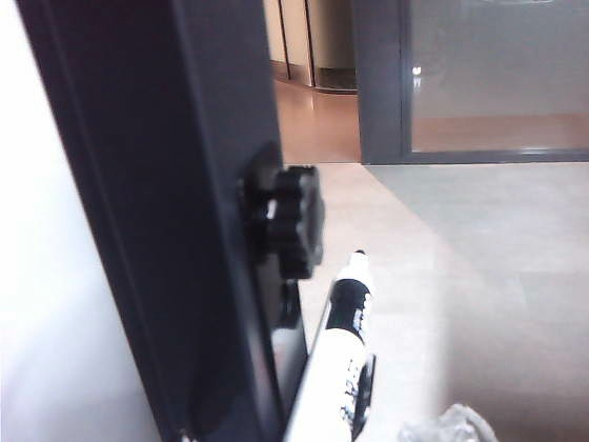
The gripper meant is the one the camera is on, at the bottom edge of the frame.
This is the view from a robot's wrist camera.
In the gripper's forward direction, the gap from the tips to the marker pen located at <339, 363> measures 0.024 meters.
